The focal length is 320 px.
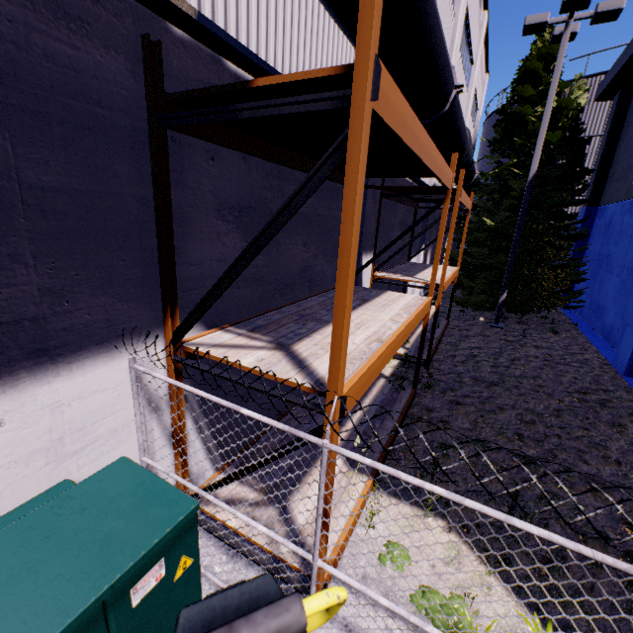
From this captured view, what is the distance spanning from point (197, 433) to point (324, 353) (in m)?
1.98

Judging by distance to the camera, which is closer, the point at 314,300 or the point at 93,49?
the point at 93,49

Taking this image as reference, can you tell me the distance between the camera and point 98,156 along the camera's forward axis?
2.37 metres

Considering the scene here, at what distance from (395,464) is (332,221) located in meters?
4.36

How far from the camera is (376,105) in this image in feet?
6.36

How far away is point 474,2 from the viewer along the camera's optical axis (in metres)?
14.6

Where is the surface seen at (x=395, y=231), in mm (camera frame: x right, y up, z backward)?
(2515, 2705, -10125)

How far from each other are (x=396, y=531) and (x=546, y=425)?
4267 mm

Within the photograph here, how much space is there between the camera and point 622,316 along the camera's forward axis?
10562 mm

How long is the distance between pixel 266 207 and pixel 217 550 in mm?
4121

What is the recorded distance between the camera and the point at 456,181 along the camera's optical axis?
13.7 m

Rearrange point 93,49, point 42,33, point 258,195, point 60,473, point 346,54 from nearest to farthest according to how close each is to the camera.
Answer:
point 42,33, point 93,49, point 60,473, point 258,195, point 346,54

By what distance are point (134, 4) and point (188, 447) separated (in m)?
4.17

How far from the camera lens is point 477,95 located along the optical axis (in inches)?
882

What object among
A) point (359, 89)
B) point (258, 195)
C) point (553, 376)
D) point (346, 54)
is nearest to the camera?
point (359, 89)

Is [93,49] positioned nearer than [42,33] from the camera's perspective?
No

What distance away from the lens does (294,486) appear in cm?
412

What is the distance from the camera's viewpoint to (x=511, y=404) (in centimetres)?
689

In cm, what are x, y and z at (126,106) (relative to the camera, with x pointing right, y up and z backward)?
(-149, 164, -247)

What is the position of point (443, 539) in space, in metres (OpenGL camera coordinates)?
(1.52, -2.66, -3.78)

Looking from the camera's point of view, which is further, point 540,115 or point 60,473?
point 540,115

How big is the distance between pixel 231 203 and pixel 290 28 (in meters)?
2.41

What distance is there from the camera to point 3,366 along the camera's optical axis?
2113 mm
